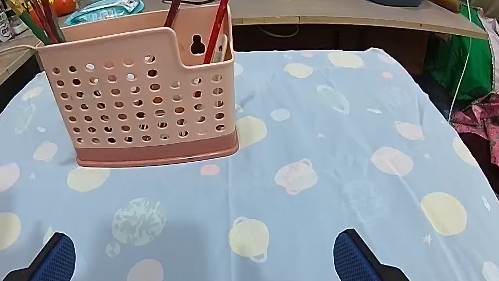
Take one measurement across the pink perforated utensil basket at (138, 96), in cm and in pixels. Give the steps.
Real span ≈ 15.9 cm
Edges: (132, 15), (148, 164)
Span in the image = √((148 - 132)² + (164 - 15)²) = 150 px
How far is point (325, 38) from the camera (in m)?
0.70
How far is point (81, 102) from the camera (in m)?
0.30
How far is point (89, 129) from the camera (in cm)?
32.2
